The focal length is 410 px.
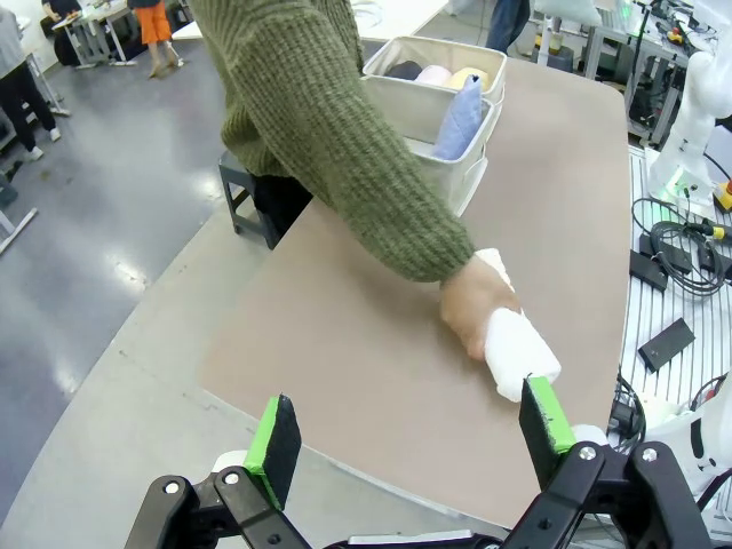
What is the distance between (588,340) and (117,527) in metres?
1.630

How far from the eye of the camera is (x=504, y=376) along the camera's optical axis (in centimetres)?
47.5

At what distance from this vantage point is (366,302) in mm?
634

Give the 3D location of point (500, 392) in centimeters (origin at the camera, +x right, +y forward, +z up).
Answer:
(17.0, 48.4, -14.1)

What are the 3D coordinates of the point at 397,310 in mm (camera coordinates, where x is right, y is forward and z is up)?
(51, 623, -47)

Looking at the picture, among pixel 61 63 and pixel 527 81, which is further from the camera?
pixel 61 63

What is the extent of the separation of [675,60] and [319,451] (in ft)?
7.719

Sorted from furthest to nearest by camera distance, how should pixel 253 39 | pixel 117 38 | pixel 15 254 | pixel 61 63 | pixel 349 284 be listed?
pixel 61 63, pixel 117 38, pixel 15 254, pixel 349 284, pixel 253 39

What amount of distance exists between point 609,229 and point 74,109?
14.574 feet

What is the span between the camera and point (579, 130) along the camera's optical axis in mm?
859

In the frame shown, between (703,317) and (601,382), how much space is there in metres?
0.462

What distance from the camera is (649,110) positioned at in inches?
80.71

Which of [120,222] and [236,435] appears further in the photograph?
[120,222]

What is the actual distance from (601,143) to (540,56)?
173.1 centimetres

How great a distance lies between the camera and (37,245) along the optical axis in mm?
2074

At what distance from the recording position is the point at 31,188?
2.456m

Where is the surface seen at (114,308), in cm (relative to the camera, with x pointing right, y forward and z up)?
(-120.1, 175.5, -13.9)

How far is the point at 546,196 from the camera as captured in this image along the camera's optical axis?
73.9cm

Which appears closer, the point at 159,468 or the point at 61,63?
the point at 159,468

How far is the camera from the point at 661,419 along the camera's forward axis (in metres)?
0.588

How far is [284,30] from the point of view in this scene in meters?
0.450

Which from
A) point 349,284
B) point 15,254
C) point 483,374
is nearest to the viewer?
point 483,374

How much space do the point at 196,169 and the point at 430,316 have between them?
2155mm
